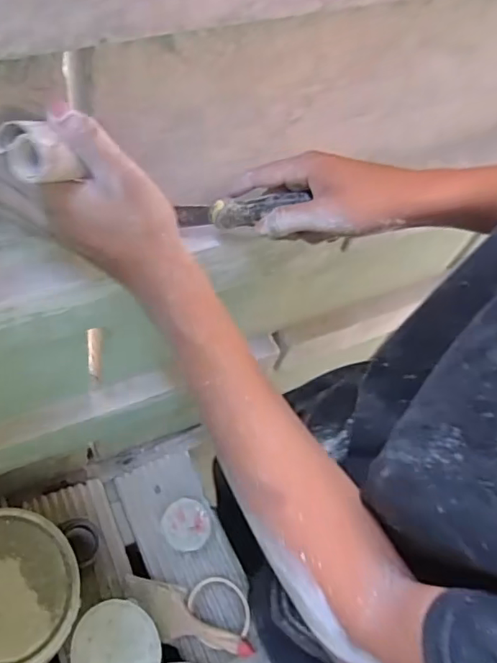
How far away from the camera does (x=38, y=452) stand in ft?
2.13

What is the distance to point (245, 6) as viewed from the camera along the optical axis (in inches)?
12.05

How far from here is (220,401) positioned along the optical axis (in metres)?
0.33

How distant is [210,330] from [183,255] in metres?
0.05

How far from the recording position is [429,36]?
1.614ft

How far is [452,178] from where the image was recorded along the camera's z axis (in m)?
0.42

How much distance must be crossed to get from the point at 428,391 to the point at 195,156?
0.26 metres

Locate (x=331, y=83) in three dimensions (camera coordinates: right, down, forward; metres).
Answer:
(0.058, -0.217, 0.466)

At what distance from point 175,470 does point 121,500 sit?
0.11 meters

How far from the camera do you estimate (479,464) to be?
0.26m

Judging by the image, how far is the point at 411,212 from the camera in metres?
0.42

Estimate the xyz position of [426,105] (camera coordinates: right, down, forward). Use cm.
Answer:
(15.7, -22.8, 56.1)

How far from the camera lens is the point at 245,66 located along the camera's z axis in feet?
1.30

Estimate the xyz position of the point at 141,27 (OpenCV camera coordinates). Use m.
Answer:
(-0.066, -0.173, 0.276)

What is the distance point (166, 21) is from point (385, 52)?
10.05 inches

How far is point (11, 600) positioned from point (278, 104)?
60.0cm

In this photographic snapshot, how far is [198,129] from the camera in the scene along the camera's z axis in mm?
420
